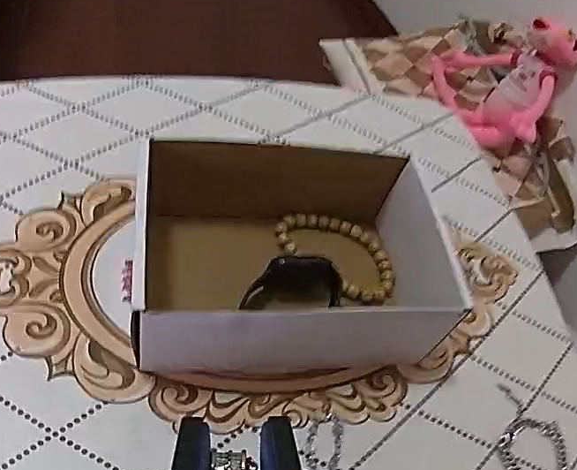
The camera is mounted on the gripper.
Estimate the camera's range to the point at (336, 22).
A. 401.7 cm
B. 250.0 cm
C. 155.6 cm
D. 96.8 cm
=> C
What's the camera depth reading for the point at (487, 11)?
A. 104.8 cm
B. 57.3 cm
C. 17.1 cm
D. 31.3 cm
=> A
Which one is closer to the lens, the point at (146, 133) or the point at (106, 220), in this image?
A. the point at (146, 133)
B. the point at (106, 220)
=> B
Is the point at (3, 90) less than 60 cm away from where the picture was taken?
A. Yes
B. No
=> A
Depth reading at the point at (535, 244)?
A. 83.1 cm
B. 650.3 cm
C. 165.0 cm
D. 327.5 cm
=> A
